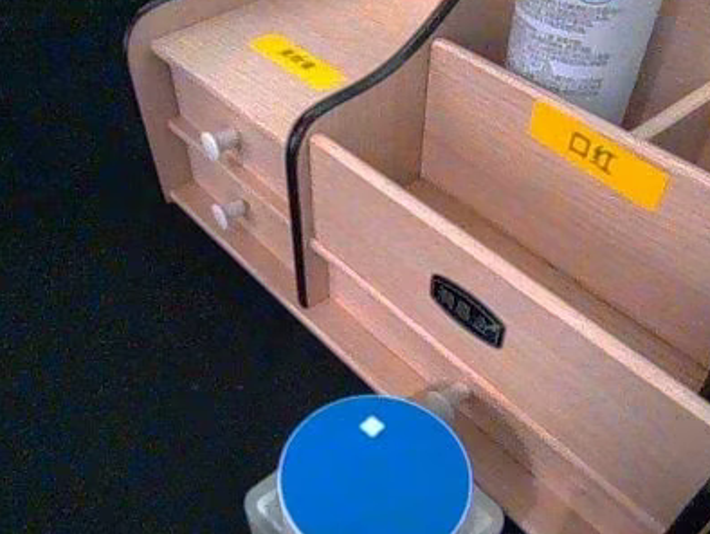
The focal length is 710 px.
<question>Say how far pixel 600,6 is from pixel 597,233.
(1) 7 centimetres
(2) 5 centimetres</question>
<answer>(1)</answer>
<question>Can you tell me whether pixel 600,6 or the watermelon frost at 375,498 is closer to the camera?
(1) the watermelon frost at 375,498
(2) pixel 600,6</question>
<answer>(1)</answer>
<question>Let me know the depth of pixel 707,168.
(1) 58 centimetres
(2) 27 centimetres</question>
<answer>(2)</answer>
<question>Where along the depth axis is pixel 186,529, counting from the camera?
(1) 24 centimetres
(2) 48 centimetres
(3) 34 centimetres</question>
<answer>(1)</answer>
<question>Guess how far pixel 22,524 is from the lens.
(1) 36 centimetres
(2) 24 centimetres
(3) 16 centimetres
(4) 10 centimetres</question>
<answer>(2)</answer>
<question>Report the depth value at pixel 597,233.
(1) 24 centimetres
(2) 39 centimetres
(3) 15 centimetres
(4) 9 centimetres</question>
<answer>(1)</answer>
